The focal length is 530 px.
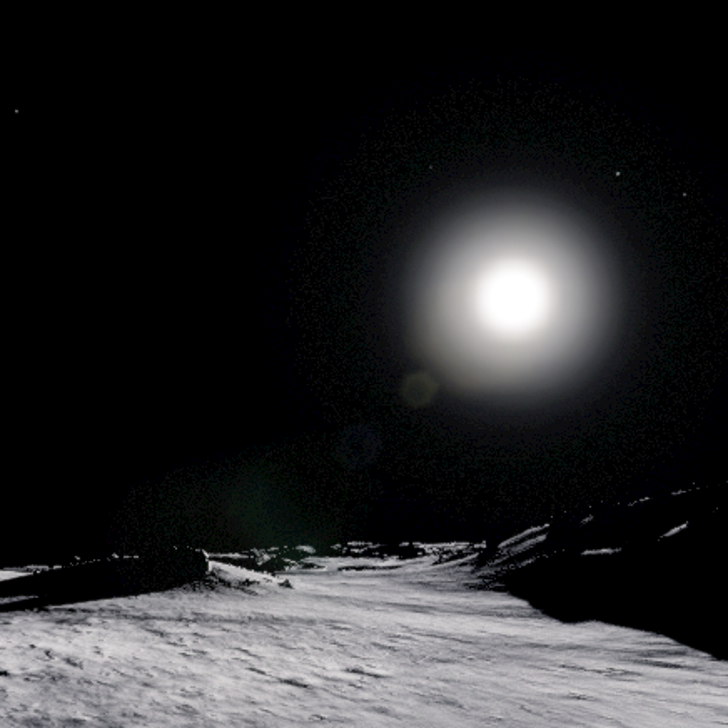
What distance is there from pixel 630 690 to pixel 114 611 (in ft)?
91.9

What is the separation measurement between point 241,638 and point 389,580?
5227cm

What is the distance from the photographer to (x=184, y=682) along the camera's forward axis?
1539 cm

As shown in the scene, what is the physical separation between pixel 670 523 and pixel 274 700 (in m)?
61.7

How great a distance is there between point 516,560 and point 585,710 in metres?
56.9

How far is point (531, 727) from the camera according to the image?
1264 cm

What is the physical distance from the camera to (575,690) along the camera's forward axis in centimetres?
1698

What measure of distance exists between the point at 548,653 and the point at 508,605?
2291 cm

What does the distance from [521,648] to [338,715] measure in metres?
16.0

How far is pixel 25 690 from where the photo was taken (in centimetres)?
1376

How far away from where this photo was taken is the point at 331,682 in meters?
16.3

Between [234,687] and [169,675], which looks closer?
[234,687]

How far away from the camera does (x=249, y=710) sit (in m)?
12.9

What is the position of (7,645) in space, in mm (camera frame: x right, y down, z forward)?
(-13452, 11018, 19986)

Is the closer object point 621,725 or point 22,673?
point 621,725

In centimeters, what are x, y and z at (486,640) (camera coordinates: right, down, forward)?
(673, 1539, 2710)

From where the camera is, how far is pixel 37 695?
13.3 meters

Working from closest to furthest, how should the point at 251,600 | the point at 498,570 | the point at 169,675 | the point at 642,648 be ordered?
the point at 169,675 < the point at 642,648 < the point at 251,600 < the point at 498,570

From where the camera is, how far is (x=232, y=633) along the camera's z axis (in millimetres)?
24575

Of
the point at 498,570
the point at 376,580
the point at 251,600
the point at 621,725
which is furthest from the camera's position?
the point at 376,580

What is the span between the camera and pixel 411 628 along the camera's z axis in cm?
2979

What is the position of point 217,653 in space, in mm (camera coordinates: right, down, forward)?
(-5565, 11482, 19794)

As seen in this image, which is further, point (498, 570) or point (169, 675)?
point (498, 570)
